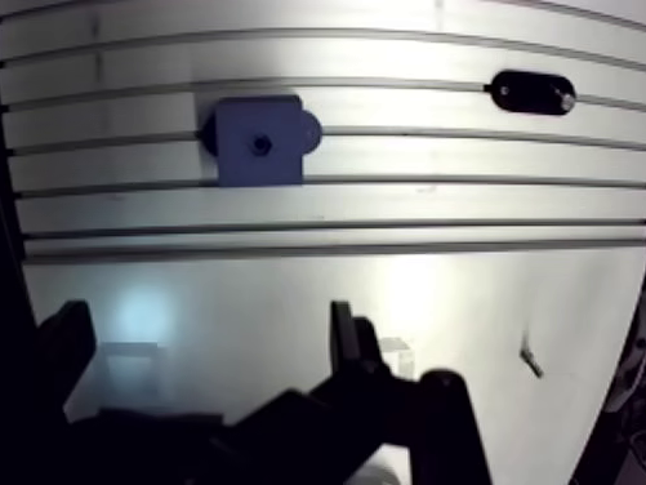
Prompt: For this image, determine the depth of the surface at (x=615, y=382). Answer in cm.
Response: That's 64.7 cm.

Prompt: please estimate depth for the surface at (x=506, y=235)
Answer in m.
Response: 0.549 m, roughly.

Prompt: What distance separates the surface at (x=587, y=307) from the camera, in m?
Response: 0.583 m, roughly.

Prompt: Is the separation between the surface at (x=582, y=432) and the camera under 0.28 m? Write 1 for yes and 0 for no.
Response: 0

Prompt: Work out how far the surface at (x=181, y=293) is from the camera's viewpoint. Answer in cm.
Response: 52.5 cm or so.

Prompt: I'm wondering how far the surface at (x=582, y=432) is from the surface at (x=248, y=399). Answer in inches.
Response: I get 20.9 in.

